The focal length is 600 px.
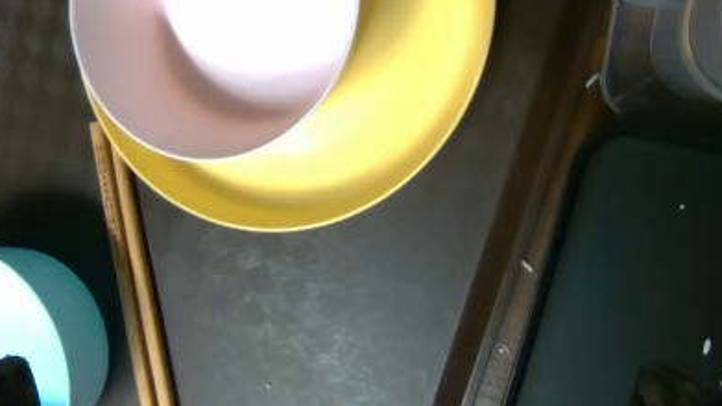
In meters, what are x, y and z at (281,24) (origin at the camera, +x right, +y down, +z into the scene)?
(-0.035, -0.078, 0.260)

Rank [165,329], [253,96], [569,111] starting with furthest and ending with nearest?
[165,329]
[253,96]
[569,111]

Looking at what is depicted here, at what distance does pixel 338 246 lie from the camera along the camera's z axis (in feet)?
0.886

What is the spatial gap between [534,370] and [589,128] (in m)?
0.103

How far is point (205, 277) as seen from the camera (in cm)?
28.7

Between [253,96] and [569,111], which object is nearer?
[569,111]

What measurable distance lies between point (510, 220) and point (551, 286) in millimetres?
32

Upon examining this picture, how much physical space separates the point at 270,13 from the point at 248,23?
0.011 metres

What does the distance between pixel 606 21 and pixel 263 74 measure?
0.143m

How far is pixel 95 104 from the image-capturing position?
263 millimetres

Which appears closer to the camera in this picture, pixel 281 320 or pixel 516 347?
pixel 516 347

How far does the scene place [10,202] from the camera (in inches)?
12.08

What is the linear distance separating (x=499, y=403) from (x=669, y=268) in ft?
0.287

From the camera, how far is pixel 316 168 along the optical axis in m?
0.265

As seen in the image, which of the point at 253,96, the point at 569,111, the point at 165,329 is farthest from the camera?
the point at 165,329

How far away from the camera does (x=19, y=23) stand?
295 mm

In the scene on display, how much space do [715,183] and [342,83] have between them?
0.494 ft

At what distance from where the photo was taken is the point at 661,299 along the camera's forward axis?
0.242m

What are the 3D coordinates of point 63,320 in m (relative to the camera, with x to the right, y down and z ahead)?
(-0.135, 0.053, 0.264)

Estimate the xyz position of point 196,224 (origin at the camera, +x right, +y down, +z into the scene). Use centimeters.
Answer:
(-7.9, 1.0, 28.5)

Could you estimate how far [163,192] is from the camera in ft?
0.876

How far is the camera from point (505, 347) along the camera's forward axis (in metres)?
0.256

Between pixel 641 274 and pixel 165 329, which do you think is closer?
pixel 641 274
